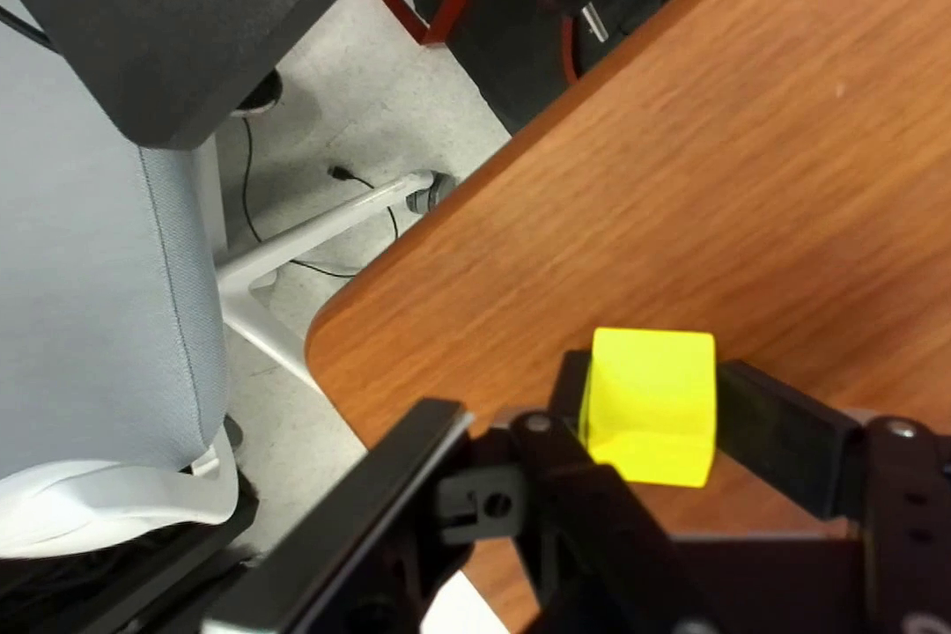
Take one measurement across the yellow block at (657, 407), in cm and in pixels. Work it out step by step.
True size ~ 3.1 cm
Edges: (581, 402), (717, 411)
Size in the image = sqrt((717 - 581)**2 + (411 - 402)**2) = 136 px
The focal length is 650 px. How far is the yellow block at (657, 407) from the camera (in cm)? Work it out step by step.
Depth = focal length * true size / size in the image = 650 * 3.1 / 136 = 14.8 cm
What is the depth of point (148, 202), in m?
0.536
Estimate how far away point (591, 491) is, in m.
0.097
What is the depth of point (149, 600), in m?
0.890
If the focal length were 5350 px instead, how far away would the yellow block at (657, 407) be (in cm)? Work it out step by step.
Depth = focal length * true size / size in the image = 5350 * 3.1 / 136 = 121.9 cm
